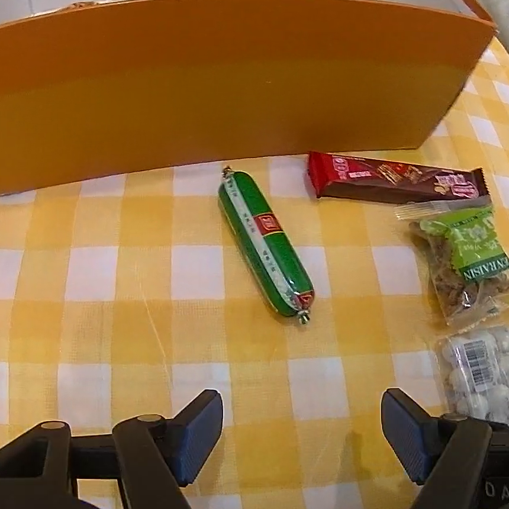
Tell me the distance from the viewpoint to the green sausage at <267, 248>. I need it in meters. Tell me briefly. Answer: 0.217 metres or so.
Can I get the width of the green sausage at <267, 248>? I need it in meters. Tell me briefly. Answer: I'd say 0.024 metres.
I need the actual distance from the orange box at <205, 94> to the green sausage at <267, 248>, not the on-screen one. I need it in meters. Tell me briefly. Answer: 0.084 metres
